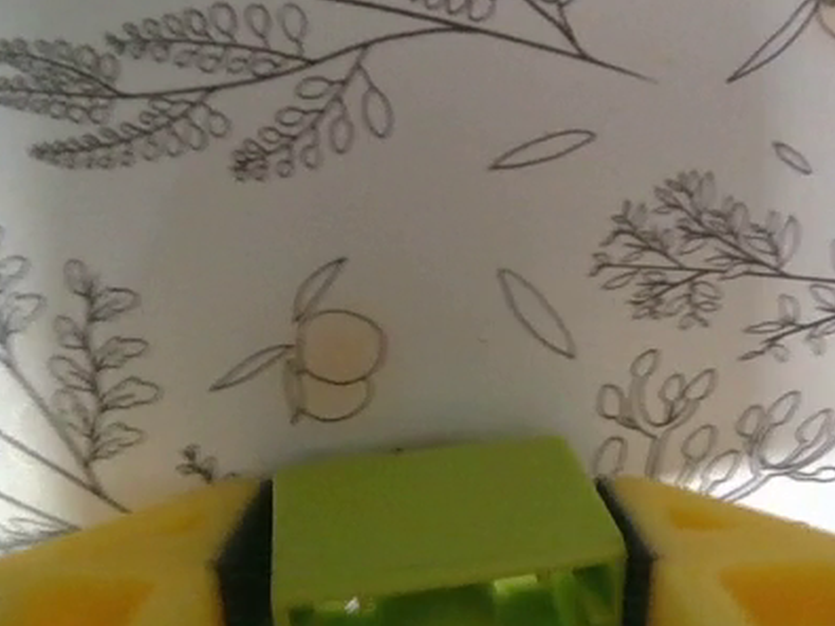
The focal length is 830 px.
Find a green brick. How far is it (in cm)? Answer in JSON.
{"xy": [447, 580], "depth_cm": 7.3}
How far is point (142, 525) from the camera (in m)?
0.078
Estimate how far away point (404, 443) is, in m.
0.093
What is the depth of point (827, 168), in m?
0.091
